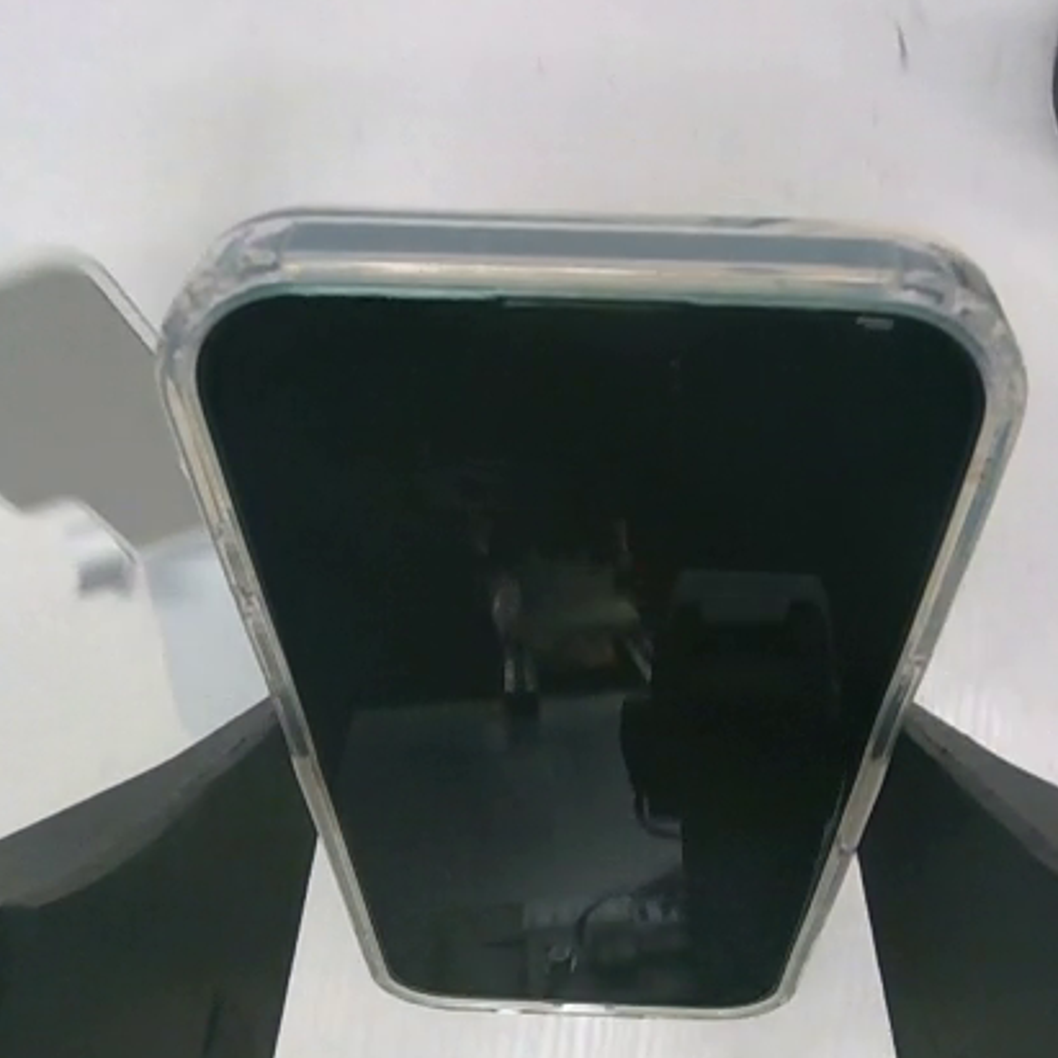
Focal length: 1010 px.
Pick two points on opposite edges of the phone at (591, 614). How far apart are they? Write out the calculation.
Physical size ~ 6.8 cm
Opposite edges: (243, 608), (938, 621)
Size in pixels = sqrt((938 - 243)**2 + (621 - 608)**2) = 695 px
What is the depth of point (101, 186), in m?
0.345
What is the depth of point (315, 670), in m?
0.106
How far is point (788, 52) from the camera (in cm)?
32.3
